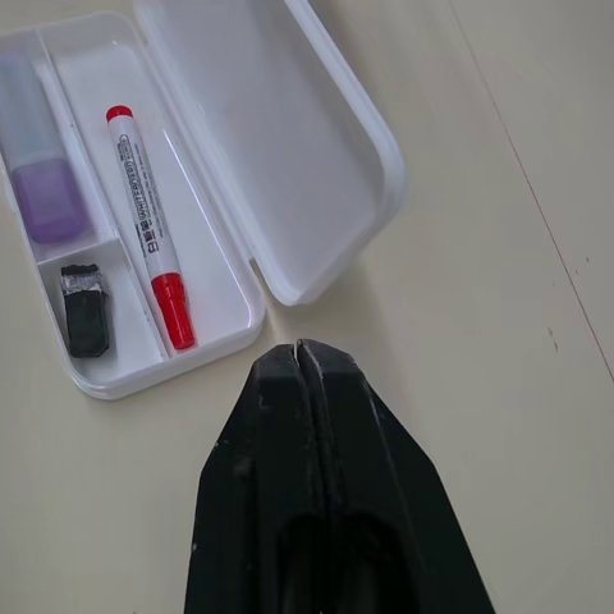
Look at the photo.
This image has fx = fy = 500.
Q: Suppose the picture is rotated 270 degrees clockwise. Is the purple highlighter located at column 46, row 191 then in the bottom or top half?
A: bottom
Q: Suppose the robot spins its wrist half a turn around the camera's viewing axis. Would the purple highlighter located at column 46, row 191 then appear left or right of the lid located at column 299, row 154?
A: right
Q: Would rotating the camera to the right push the red marker located at column 141, row 186 further from the centre of view?
A: yes
Q: If the red marker located at column 141, row 186 and the lid located at column 299, row 154 were swept rightward together in the camera's view, which of the red marker located at column 141, row 186 or the lid located at column 299, row 154 would be at the back, liable to be bumped from behind?
A: the red marker
